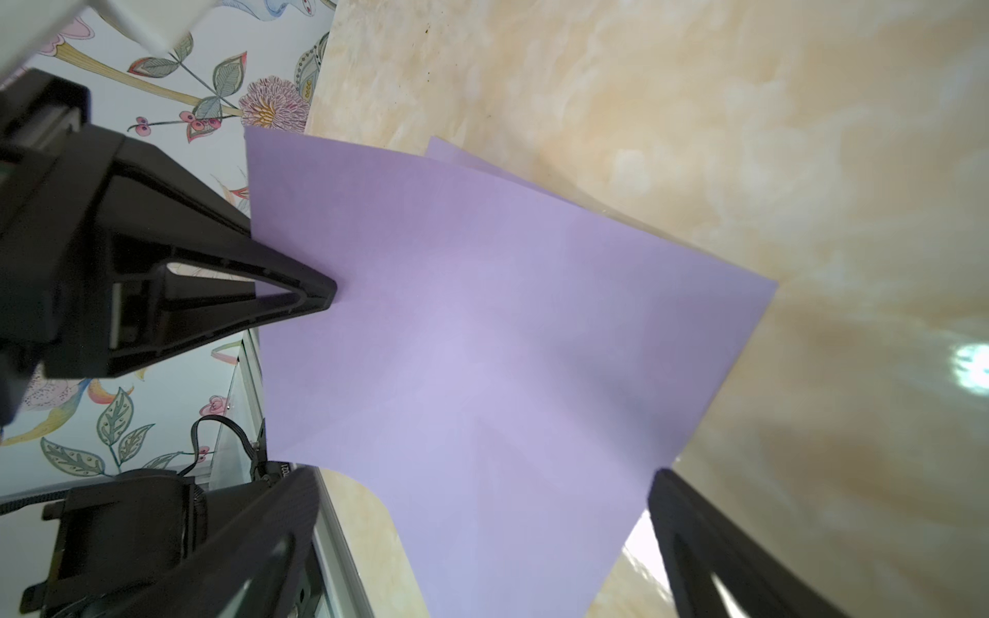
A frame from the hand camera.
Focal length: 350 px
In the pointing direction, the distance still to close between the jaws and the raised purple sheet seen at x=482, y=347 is 81 millimetres.
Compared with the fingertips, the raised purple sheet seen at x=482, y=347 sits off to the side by 2 millimetres left.
